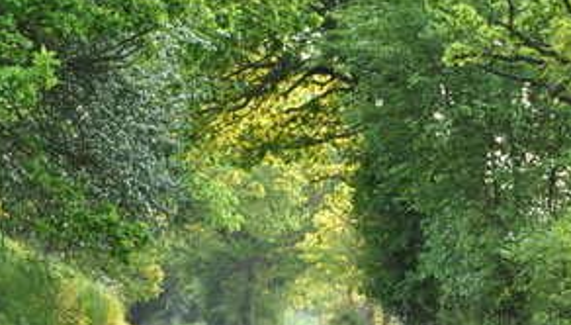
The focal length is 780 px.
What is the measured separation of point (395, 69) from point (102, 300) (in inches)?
320

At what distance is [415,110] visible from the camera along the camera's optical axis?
16.1 metres

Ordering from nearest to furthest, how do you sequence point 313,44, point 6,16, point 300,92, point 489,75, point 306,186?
point 6,16 → point 489,75 → point 313,44 → point 300,92 → point 306,186

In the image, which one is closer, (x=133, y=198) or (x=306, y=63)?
(x=133, y=198)

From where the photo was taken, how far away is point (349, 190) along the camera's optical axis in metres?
25.4

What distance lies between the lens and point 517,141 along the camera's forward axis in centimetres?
1511

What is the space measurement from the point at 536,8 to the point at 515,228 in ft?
17.5

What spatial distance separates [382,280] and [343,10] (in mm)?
7392

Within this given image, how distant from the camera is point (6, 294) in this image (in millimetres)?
12220

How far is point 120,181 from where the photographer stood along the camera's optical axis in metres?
12.5

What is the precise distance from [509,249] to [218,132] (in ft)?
35.5

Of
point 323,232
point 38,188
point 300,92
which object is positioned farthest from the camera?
point 323,232

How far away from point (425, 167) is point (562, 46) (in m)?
8.61

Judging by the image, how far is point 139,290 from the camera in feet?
97.7

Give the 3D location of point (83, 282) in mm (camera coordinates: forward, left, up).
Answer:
(17592, 4449, -2658)

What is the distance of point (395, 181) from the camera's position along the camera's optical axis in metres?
17.4

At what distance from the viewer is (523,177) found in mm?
14822

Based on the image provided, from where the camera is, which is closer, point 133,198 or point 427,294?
point 133,198

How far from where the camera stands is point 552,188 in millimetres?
14855

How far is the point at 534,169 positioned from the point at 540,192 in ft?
1.83

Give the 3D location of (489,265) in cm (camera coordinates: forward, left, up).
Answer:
(1447, -384, -193)

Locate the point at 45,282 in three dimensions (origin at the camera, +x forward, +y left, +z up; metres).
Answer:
(13.98, 4.17, -2.11)

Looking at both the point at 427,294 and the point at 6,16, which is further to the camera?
the point at 427,294
